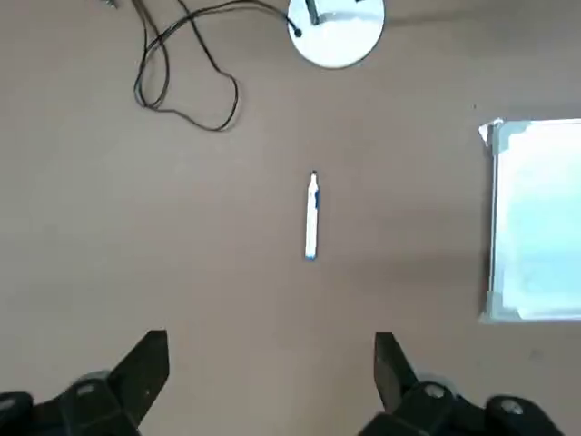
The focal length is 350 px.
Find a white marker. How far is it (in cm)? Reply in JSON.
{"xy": [313, 188], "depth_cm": 54.0}
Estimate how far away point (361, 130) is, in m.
0.530
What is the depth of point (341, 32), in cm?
50.9
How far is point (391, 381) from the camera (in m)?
0.111
